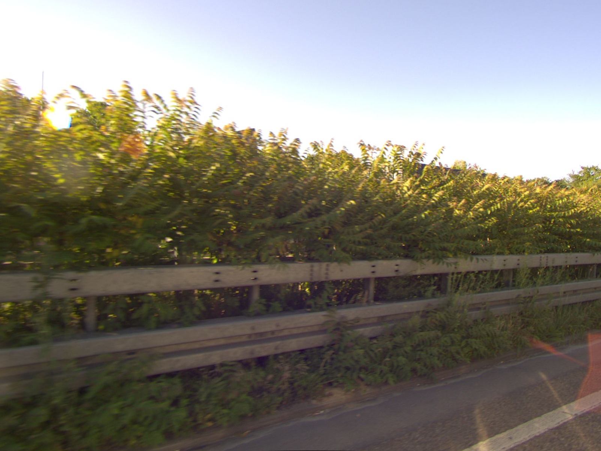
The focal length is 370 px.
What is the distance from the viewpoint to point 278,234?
3.34 m

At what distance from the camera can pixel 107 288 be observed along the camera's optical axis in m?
2.72

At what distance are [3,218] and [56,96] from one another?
3.30ft

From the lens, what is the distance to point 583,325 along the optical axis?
5.44 m

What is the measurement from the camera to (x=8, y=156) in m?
2.75

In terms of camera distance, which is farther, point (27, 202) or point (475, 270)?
point (475, 270)

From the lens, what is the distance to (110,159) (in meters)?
2.98

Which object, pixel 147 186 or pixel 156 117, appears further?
pixel 156 117

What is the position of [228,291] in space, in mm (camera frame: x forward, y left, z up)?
(3402, 656, -575)

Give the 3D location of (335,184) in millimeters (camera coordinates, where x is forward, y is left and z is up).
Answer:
(4495, -433, 474)

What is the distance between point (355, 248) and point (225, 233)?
4.34 ft

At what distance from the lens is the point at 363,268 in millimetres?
3817

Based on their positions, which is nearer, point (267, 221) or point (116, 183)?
point (116, 183)

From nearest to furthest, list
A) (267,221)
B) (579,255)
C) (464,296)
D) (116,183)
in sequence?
(116,183) → (267,221) → (464,296) → (579,255)

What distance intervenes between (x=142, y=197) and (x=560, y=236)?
6.85 meters

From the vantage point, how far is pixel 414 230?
4.11 meters

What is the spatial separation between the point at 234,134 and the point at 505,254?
13.4 feet

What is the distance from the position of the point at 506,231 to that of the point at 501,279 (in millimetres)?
682

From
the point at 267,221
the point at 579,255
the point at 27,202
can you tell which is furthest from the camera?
the point at 579,255

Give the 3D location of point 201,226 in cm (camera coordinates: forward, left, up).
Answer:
(325, 86, -1)

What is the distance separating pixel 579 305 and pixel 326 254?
4675 millimetres

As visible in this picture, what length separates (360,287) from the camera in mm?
4105

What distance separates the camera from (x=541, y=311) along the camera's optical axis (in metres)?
4.83
